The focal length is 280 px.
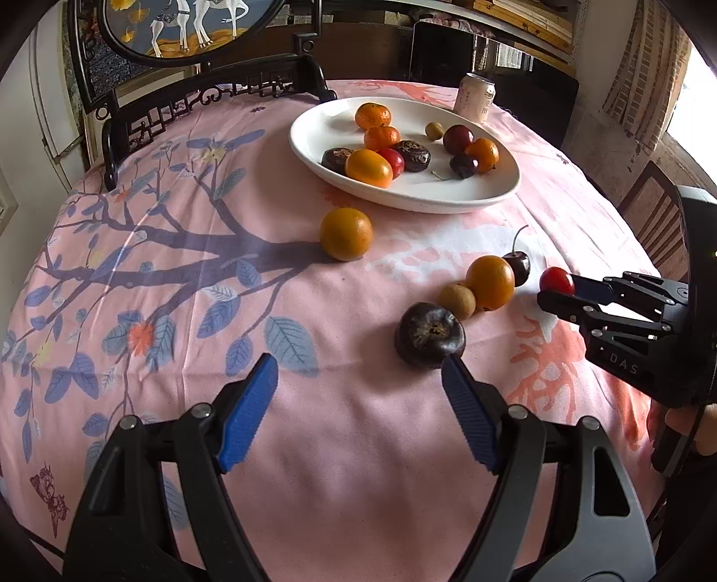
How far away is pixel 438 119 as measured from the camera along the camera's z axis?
33.0 centimetres

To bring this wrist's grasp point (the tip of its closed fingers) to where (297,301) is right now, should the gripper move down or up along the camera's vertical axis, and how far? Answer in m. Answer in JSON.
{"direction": "up", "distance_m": 0.024}

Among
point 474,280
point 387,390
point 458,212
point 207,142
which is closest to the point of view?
point 387,390

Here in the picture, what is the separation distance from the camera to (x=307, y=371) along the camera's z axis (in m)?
0.149

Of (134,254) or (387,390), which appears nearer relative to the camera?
(387,390)

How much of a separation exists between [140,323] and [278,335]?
0.109 meters

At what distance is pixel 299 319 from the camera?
167mm

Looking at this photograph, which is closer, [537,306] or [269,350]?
[269,350]

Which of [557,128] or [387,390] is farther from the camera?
[557,128]

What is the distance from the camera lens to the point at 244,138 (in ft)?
0.947

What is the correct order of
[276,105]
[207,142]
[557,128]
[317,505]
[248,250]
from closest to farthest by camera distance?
[317,505]
[248,250]
[207,142]
[276,105]
[557,128]

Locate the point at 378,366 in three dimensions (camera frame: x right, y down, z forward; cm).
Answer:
(1.1, 4.8, 15.4)

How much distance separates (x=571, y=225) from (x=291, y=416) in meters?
0.346

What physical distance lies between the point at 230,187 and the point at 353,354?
0.196m

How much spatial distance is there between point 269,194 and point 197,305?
0.388 feet

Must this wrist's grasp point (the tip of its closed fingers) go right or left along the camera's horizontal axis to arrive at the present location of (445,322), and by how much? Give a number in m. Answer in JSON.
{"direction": "right", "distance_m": 0.050}

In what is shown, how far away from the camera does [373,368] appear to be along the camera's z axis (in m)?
0.153

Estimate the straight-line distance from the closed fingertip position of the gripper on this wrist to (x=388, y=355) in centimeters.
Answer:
3.4

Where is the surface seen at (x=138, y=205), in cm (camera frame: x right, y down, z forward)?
(-24.5, -8.7, 22.4)

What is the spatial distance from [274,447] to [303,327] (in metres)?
0.074

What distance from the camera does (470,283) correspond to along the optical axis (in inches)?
6.74

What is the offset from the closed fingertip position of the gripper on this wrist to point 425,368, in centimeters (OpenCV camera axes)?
(3.7, 1.2, 1.4)

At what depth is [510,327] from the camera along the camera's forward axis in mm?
175

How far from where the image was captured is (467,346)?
0.164 metres

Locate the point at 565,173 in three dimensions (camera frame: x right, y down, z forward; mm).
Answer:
(337, -182, 330)

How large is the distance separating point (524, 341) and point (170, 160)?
0.434 m

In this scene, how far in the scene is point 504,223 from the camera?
233mm
